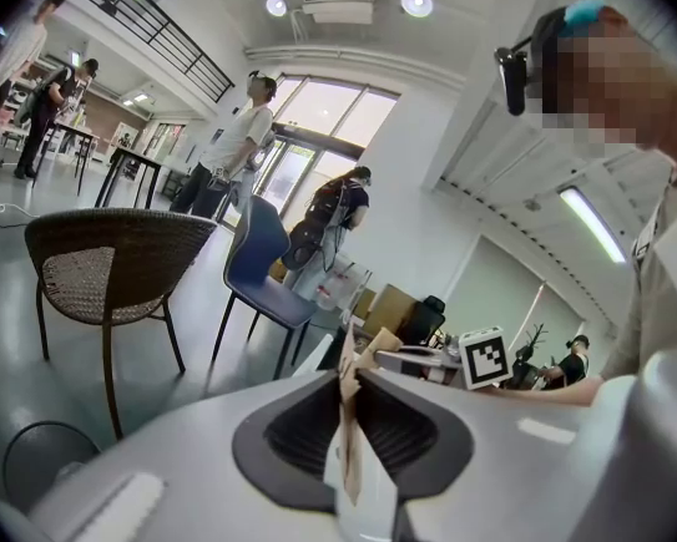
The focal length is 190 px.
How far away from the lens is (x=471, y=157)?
182.9 cm

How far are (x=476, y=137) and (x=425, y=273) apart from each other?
198.1 centimetres

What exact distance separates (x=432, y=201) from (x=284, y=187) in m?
2.752

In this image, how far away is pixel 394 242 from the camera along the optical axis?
288.8 centimetres

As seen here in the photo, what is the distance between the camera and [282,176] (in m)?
3.572

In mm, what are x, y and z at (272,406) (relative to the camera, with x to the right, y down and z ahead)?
(-27, 55, 64)

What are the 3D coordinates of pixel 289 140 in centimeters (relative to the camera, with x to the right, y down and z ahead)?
(-103.7, -278.9, 350.1)

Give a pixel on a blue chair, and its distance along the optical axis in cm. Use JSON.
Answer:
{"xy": [263, 263], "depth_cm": 97.9}

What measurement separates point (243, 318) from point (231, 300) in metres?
0.649

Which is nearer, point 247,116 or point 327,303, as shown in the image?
point 247,116

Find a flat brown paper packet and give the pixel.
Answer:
[348, 451]

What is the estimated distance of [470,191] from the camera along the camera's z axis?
2.436 m

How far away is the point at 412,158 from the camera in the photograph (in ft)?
9.164

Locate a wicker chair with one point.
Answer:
(114, 257)

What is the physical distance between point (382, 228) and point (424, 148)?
1628mm

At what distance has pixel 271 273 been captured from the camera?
2.446 meters

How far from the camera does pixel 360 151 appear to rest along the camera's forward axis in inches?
125.07

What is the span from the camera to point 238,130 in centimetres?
125.9

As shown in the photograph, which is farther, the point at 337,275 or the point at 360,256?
the point at 360,256

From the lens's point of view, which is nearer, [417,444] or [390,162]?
[417,444]
